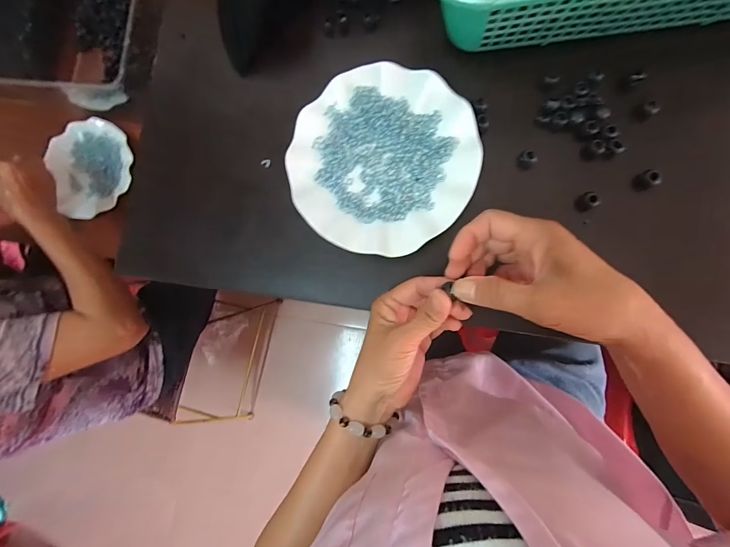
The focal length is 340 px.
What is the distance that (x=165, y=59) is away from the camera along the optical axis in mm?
402

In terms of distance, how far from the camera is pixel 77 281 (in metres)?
0.513

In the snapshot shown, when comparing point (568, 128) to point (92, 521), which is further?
point (92, 521)

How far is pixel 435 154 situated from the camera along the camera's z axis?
33.7 centimetres

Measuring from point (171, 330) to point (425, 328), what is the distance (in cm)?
62.7

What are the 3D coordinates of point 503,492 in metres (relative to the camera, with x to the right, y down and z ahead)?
(0.077, 0.121, 0.186)

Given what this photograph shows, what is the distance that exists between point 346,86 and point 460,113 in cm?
11.7

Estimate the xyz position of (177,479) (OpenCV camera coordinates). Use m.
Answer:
(-0.841, 0.928, 1.544)

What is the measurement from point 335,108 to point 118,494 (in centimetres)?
178.4

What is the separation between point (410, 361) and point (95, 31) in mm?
858

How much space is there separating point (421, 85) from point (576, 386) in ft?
1.421

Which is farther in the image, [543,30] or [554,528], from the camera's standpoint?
[543,30]

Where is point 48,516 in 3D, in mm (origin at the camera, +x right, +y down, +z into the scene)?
(-1127, 869, 1236)

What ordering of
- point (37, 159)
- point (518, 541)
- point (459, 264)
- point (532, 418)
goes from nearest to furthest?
point (518, 541), point (459, 264), point (532, 418), point (37, 159)

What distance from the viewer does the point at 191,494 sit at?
1590mm

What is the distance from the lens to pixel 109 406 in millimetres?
646

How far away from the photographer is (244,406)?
1.064m

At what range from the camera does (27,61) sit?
0.666m

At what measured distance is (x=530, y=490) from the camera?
0.188m

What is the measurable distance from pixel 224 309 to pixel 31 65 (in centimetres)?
70.2

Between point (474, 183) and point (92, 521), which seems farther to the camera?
point (92, 521)

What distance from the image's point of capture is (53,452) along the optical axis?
125.1 cm

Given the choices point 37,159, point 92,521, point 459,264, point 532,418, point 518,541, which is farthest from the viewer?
point 92,521
